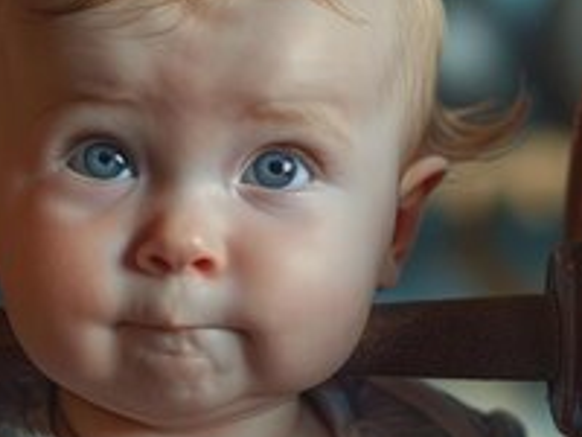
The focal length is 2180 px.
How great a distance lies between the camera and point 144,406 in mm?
821

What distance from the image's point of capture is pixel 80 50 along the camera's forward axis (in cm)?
81

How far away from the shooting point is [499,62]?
2237 millimetres

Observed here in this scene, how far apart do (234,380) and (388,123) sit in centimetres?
12

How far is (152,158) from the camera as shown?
0.81m

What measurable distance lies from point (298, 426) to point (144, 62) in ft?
0.65

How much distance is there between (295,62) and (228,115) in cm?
3

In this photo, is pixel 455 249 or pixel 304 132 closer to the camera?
pixel 304 132

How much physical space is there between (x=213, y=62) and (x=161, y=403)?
129 mm

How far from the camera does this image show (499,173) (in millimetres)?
2216

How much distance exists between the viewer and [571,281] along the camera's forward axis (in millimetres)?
813

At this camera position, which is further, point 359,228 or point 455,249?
point 455,249

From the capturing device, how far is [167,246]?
0.78 m

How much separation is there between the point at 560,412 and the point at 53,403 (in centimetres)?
23

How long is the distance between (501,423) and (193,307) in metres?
0.21

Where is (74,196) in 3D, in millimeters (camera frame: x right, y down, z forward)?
(-81, -8, 808)

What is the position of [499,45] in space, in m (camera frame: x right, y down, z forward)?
(0.21, -0.18, 2.25)

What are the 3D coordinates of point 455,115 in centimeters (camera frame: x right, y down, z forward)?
(8, -5, 105)

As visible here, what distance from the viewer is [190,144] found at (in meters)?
0.80

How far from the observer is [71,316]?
2.63ft
